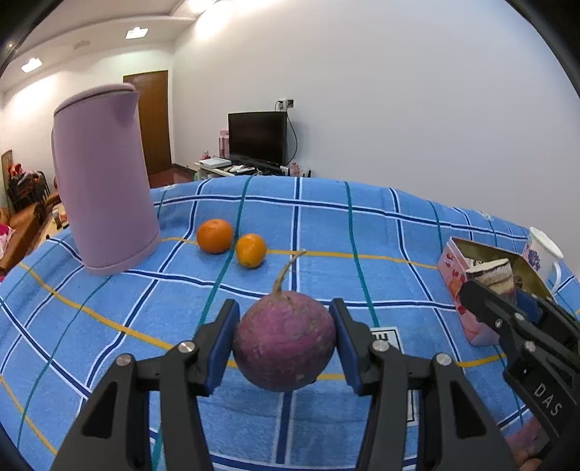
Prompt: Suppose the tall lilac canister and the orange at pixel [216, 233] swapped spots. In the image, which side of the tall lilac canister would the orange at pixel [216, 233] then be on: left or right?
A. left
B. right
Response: A

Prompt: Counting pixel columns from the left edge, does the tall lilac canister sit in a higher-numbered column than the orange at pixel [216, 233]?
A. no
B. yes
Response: A

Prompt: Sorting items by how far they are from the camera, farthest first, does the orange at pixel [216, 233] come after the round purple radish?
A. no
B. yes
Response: A

